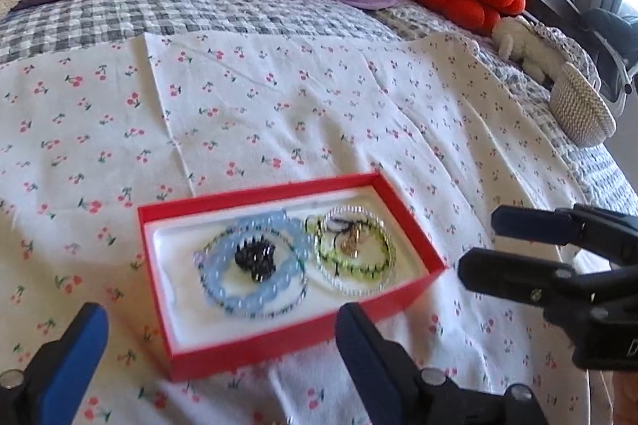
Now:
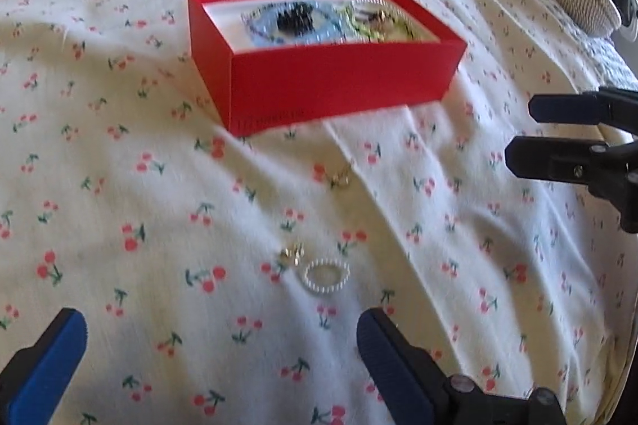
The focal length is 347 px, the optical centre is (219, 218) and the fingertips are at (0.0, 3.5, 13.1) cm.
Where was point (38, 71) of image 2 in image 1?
out of view
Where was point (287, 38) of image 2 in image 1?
[240, 292]
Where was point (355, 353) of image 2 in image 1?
out of view
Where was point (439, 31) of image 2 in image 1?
[419, 246]
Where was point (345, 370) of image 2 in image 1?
out of view
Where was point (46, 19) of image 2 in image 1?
out of view
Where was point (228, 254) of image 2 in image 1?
out of view
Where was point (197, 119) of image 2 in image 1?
[141, 368]
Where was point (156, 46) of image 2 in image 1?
[108, 243]
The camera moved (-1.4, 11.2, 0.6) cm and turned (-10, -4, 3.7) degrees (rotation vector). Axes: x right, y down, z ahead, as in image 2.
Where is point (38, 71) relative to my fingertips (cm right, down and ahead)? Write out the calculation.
Match in image 1: out of view, so can't triangulate
Depth ≈ 22.0 cm
Right of the camera ≈ -13.7 cm
Down from the camera ≈ -11.2 cm
From the fingertips = (right, down, depth) − fingertips = (-13.7, -11.2, 22.0) − (0.0, 3.5, 13.1) = (-13.7, -14.7, 8.9) cm
Between the fingers? no
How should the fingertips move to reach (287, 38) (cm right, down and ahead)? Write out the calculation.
Match in image 1: (240, 292)
Lens distortion: too large to triangulate
Depth ≈ 18.1 cm
Right of the camera ≈ 4.0 cm
Down from the camera ≈ -10.5 cm
From the fingertips = (right, down, depth) − fingertips = (4.0, -10.5, 18.1) − (0.0, 3.5, 13.1) = (4.0, -14.0, 5.0) cm
Between the fingers? no
